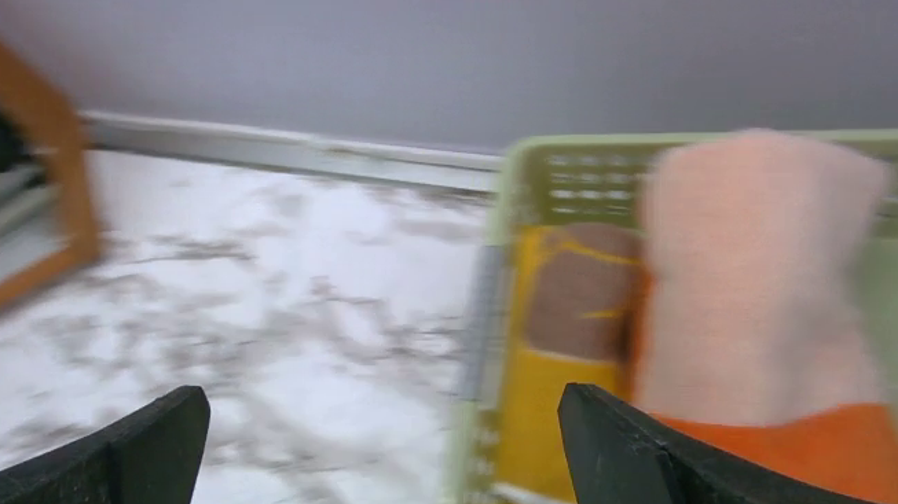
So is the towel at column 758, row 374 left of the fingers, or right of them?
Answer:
Right for the towel at column 758, row 374.
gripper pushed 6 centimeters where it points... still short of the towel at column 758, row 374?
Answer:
no
